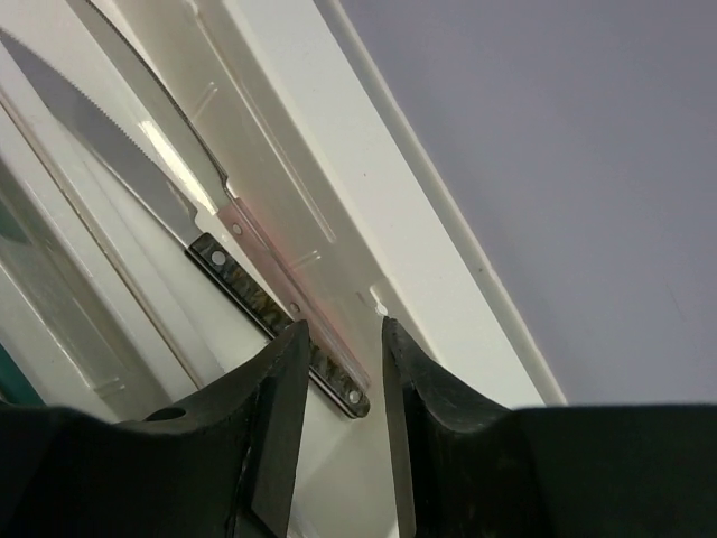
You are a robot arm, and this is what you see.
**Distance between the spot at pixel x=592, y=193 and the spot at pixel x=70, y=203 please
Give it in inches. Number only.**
12.9

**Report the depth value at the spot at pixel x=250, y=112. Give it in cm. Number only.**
18.9

